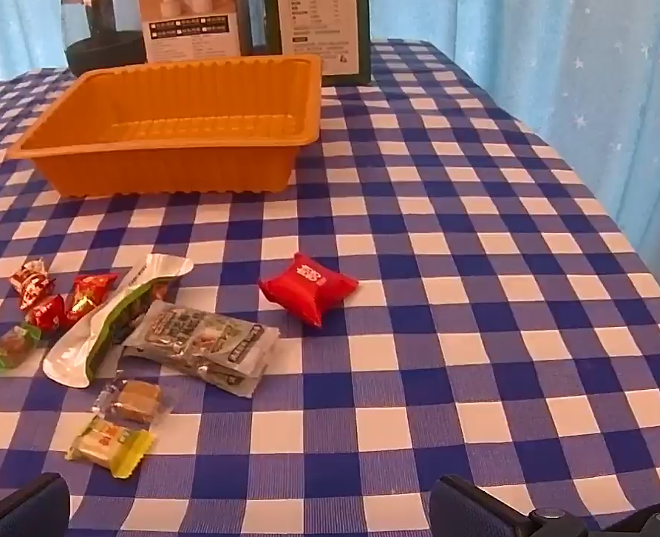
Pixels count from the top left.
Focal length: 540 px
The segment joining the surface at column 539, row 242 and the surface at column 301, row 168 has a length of twenty-three centimetres.
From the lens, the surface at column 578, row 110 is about ninety-six centimetres away.
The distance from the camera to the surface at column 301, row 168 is fifty-two centimetres.
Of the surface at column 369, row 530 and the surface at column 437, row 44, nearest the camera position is the surface at column 369, row 530.
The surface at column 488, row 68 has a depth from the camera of ninety-nine centimetres.
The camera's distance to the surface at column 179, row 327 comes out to thirty-two centimetres.
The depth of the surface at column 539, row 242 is forty-three centimetres.
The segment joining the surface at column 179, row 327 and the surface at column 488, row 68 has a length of eighty-nine centimetres.
